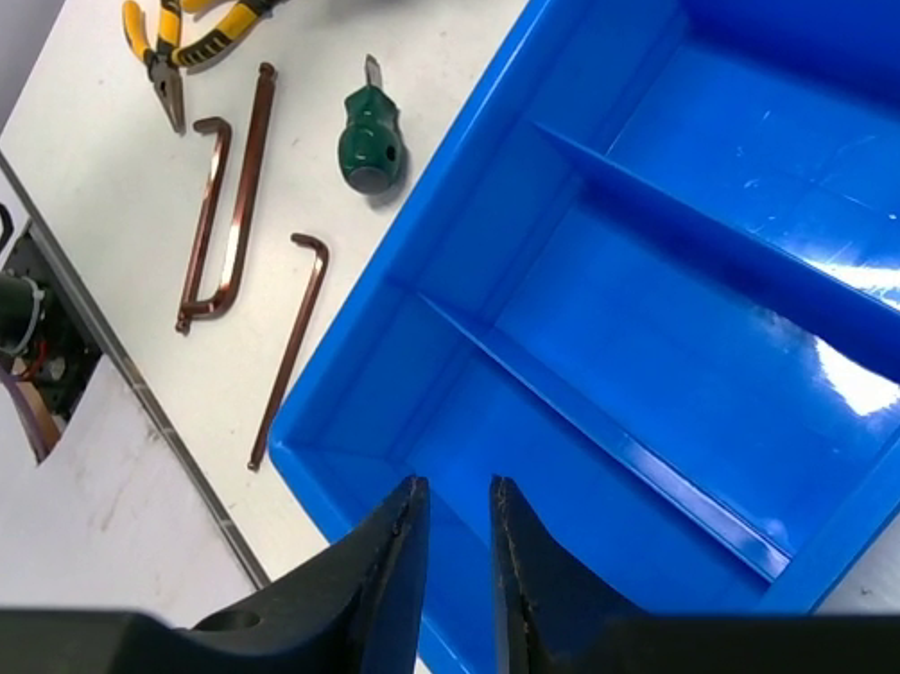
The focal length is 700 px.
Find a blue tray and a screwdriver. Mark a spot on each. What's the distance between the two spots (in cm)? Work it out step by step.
Blue tray: pixel (784, 352), depth ~ 26.6 cm
Screwdriver: pixel (370, 153), depth ~ 37.6 cm
Gap in the image plane ~ 21.1 cm
Depth gap = 37.6 - 26.6 = 11.0 cm
Total distance = sqrt(gap in the image plane**2 + depth gap**2) = sqrt(21.1**2 + 11.0**2) = 23.8 cm
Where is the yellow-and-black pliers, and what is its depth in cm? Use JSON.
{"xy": [158, 60], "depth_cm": 54.6}
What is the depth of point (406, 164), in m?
0.396
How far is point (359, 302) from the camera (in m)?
0.280
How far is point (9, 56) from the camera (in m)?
0.724
